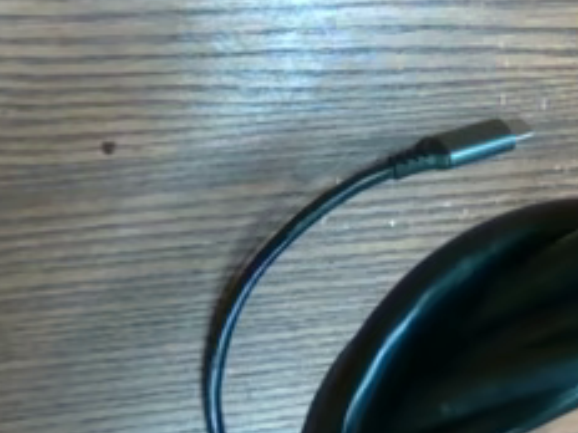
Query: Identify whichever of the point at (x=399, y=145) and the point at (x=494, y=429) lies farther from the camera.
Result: The point at (x=399, y=145)
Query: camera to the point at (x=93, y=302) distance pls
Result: 8.8 inches
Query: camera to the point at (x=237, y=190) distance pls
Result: 8.8 inches
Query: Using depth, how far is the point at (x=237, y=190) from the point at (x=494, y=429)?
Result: 5.8 inches
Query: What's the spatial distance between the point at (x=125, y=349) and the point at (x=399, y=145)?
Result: 3.8 inches
